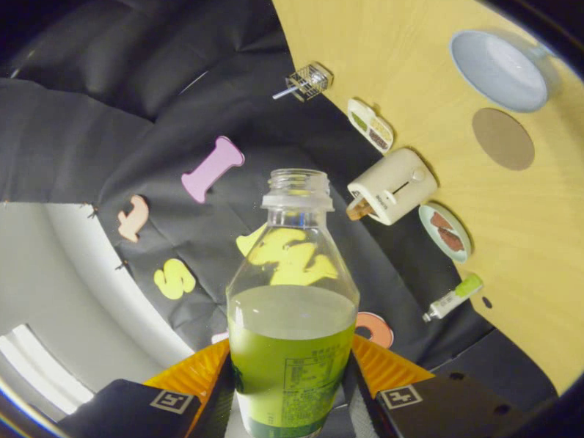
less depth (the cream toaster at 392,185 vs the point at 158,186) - The cream toaster at 392,185
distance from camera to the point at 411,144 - 50 cm
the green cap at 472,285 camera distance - 49 cm
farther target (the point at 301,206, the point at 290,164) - The point at 290,164
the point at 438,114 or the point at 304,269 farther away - The point at 438,114
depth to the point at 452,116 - 29 cm
